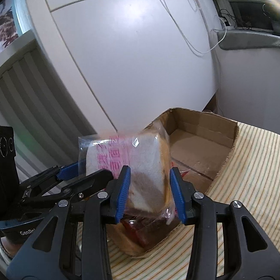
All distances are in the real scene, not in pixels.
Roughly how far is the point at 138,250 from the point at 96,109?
0.828 feet

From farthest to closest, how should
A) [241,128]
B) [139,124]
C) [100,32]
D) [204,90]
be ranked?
[204,90] → [139,124] → [241,128] → [100,32]

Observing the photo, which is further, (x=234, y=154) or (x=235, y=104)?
(x=235, y=104)

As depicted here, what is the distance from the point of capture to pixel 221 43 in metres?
0.403

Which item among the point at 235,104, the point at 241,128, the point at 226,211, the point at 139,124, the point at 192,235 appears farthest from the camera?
the point at 235,104

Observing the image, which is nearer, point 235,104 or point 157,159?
point 157,159

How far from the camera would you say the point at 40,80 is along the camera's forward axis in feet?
0.799

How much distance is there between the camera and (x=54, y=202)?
81 mm

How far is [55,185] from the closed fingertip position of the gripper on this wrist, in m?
0.124

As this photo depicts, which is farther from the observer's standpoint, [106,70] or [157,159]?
[106,70]

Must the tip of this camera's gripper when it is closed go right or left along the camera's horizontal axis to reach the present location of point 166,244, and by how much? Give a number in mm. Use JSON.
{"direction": "right", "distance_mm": 27}

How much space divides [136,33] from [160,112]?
0.754 ft

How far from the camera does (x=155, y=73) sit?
12.51 inches

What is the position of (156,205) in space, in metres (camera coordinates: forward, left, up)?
(0.102, -0.013, -0.055)

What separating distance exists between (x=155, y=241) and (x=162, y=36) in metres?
0.466

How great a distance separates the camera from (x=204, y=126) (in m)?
0.243

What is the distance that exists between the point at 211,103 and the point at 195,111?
0.536m

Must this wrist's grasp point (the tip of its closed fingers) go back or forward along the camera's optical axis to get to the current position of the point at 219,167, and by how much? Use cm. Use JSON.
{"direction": "forward", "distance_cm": 6.7}

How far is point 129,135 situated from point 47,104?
29.8cm

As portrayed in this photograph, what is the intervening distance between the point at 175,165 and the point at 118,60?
0.247 metres

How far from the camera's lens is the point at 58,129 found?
0.321 meters

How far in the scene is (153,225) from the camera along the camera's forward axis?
0.172 meters

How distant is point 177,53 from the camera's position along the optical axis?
0.344 meters

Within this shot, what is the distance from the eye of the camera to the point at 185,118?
27.3cm

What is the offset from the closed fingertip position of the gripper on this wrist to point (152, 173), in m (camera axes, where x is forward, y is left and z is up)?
(-0.024, -0.001, 0.006)

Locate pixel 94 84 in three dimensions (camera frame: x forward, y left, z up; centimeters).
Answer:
(23.0, 9.0, 10.5)

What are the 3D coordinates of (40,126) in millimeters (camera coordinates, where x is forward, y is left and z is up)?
(280, 269, 35)
